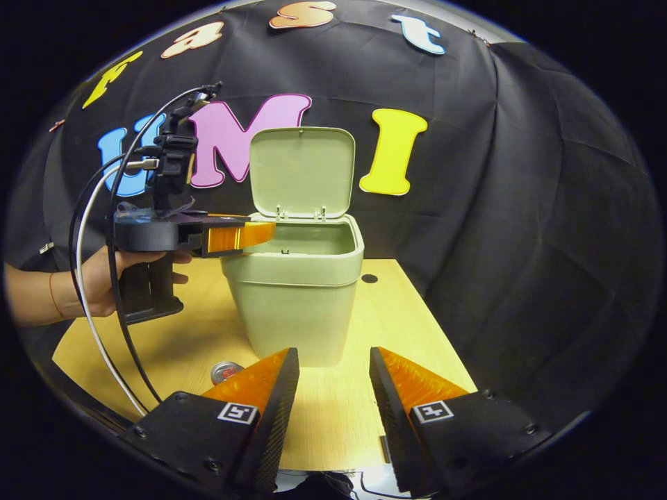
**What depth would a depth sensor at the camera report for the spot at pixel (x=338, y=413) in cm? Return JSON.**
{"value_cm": 27.5}

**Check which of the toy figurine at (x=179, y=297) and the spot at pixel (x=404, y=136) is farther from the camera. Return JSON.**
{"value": null}

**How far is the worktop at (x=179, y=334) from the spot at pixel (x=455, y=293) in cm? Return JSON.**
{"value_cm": 91.0}

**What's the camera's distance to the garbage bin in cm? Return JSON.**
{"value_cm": 28.3}

